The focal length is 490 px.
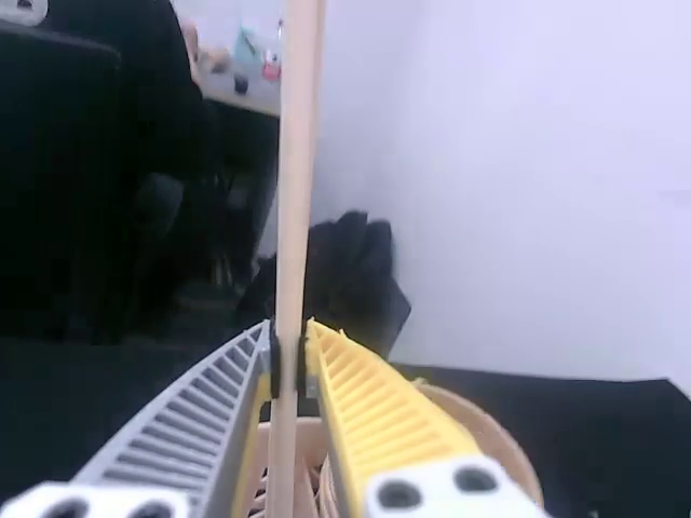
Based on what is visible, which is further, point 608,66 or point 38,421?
point 608,66

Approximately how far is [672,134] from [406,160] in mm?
692

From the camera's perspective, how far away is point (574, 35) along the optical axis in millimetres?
796

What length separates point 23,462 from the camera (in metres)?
0.374

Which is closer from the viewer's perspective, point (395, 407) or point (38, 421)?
point (395, 407)

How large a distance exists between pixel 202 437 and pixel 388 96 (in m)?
1.395

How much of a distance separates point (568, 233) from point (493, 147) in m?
0.258

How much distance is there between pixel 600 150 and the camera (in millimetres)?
740

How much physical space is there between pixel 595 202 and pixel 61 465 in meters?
0.746

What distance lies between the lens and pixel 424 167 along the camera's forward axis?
3.932 feet

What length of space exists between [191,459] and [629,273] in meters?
0.746

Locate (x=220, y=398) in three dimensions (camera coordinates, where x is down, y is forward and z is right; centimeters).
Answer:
(3.0, 10.0, -2.3)

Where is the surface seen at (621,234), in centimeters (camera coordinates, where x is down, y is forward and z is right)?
(-2.6, 70.3, 41.0)

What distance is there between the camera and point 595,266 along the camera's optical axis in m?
0.740

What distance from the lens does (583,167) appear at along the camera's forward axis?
767 mm

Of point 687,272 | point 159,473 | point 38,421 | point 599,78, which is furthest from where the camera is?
point 599,78

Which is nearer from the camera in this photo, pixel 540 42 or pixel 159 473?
pixel 159 473

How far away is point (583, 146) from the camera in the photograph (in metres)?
0.769

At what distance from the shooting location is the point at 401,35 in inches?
52.54

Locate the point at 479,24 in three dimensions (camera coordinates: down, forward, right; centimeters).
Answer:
(-47.5, 102.4, 30.3)

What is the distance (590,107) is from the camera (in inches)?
29.97

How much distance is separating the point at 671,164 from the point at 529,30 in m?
0.390

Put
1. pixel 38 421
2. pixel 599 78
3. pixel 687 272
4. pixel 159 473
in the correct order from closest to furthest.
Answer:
pixel 159 473 < pixel 38 421 < pixel 687 272 < pixel 599 78
